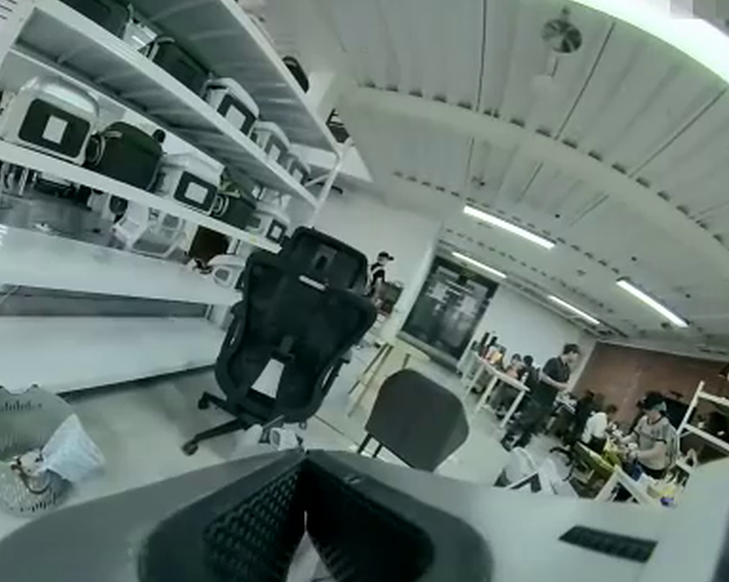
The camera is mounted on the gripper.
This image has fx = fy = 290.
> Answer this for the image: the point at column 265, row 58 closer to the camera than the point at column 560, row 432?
yes
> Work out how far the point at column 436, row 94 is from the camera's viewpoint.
roughly 8.2 ft
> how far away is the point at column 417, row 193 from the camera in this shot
roughly 15.7 ft
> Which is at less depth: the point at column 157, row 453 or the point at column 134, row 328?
the point at column 157, row 453
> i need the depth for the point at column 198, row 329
roughly 6.6 ft
